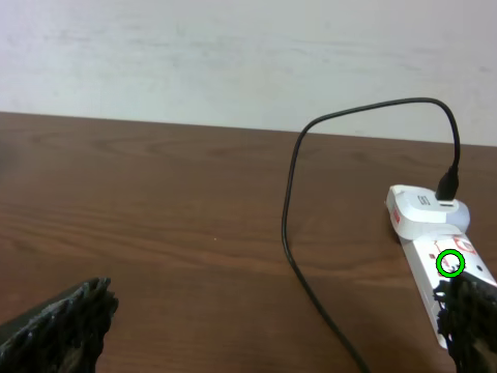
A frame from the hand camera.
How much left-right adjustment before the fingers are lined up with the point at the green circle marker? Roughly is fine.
Right by 158 millimeters

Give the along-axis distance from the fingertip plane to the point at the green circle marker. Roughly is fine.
167 millimeters

